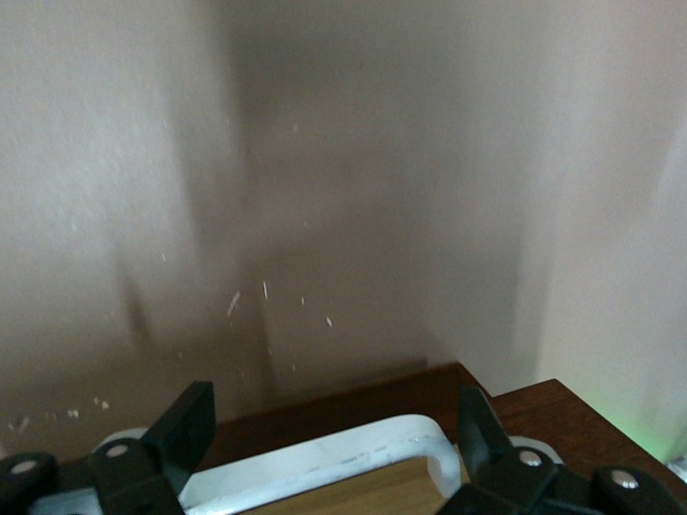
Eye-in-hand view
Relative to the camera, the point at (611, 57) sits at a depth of 10.8 inches.
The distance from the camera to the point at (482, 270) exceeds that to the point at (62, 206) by 3.5 inches.
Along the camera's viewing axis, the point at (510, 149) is 10.9 inches out.
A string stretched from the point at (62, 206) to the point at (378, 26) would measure 7.7 inches.
